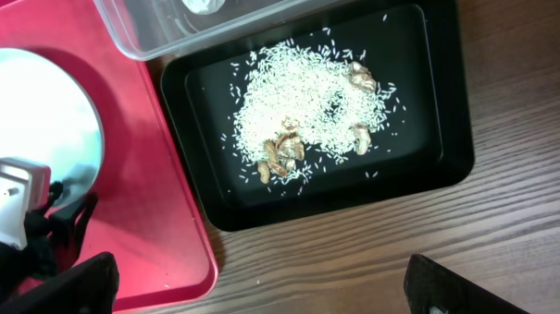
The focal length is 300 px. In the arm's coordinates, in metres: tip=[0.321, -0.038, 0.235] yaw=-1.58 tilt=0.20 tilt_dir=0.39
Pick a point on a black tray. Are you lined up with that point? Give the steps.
Black tray: pixel (410, 42)
Spot straight below the gripper: (279, 137)
Gap right in the image ≈ 0.125 m
Gap up in the image ≈ 0.096 m
Image right, in the arm's axes = (cos(yaw), sin(yaw)) = (cos(-1.58), sin(-1.58)) = (-0.009, -1.000)
Image up, in the arm's axes = (-sin(yaw), cos(yaw)) = (1.000, -0.009)
Move = gap right * image right + gap up * image up = 0.125 * (-0.009, -1.000) + 0.096 * (1.000, -0.009) = (0.095, -0.126) m
New position = tip + move = (0.321, -0.038) + (0.095, -0.126) = (0.416, -0.164) m
Length of the move = sqrt(0.095^2 + (-0.126)^2) = 0.158 m
Lined up (within 0.02 m)? 0.158 >= 0.02, so no
